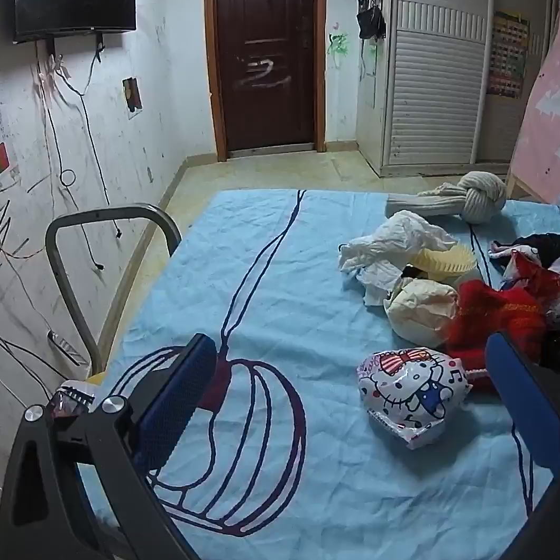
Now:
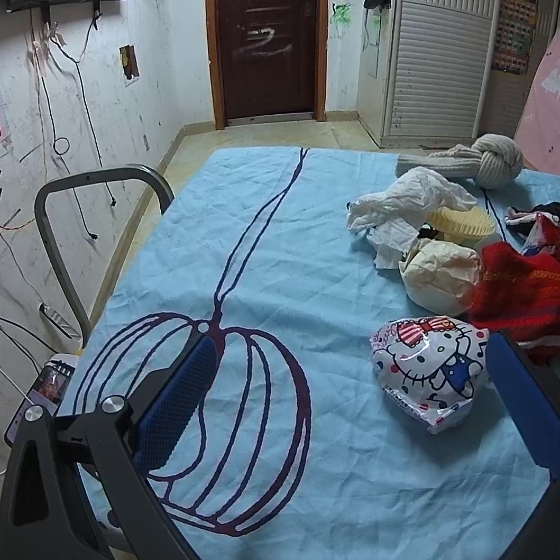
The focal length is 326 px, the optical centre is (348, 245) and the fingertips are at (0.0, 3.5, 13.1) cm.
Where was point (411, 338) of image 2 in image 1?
[391, 368]
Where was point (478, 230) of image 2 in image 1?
[458, 268]
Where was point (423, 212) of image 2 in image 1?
[406, 254]
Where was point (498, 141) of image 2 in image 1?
[481, 179]
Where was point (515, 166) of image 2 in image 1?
[498, 201]
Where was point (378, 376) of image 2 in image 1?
[363, 400]
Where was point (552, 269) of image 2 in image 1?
[524, 302]
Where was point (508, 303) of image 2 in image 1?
[481, 334]
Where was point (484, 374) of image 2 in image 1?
[456, 397]
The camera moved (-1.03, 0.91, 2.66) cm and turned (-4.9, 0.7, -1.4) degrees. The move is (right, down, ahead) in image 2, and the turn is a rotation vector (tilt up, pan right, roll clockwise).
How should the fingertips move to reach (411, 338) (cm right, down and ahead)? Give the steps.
Same point in image 1: (391, 368)
Lens distortion: small
With the camera's turn undone = (391, 368) rotated by (4.9, -0.7, 1.4) degrees = (383, 338)
Disparity in x = 383 - 411 = -28 px
Pixels from centre = 383 - 348 = 35 px
Depth = (focal length · move right - pixels from centre · move ahead) / disparity = (326 · (-1.03) - 35 · 2.66) / (-28) = (-335.78 - 93.1) / (-28) = -428.88 / (-28) = 15.3 cm
Right of the camera ≈ 3.1 cm
Down from the camera ≈ 4.6 cm
Offset = (right, down, depth) - fingertips = (3.1, 4.6, 15.3) - (0.0, 3.5, 13.1) = (3.1, 1.1, 2.2) cm
Would the fingertips close on that exact spot? no
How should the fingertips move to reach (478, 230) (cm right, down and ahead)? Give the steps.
Same point in image 1: (458, 268)
Lens distortion: too large to triangulate
Depth by eye ≈ 22.1 cm
Right of the camera ≈ 9.4 cm
Down from the camera ≈ -1.1 cm
Offset = (right, down, depth) - fingertips = (9.4, -1.1, 22.1) - (0.0, 3.5, 13.1) = (9.4, -4.6, 9.0) cm
Would the fingertips close on that exact spot? no
